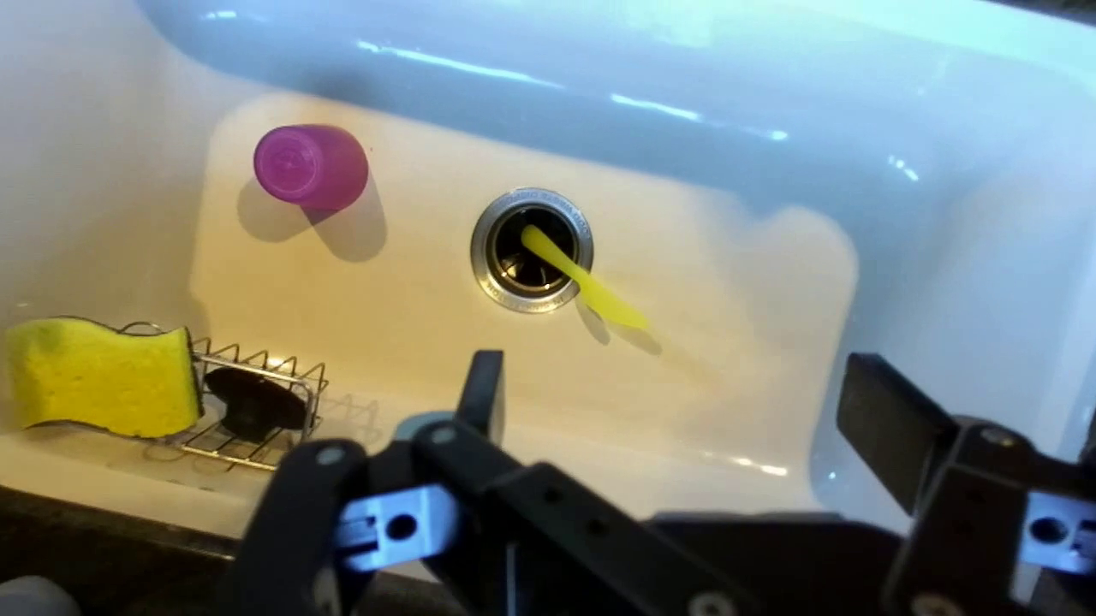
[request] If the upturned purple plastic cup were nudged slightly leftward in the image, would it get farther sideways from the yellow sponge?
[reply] no
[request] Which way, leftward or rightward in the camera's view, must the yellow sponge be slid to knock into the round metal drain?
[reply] rightward
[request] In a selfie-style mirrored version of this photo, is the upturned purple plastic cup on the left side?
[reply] no
